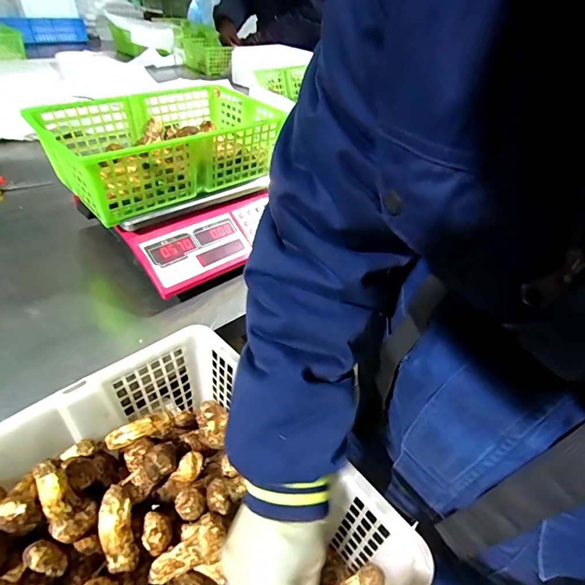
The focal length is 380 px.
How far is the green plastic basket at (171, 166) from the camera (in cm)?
61.3
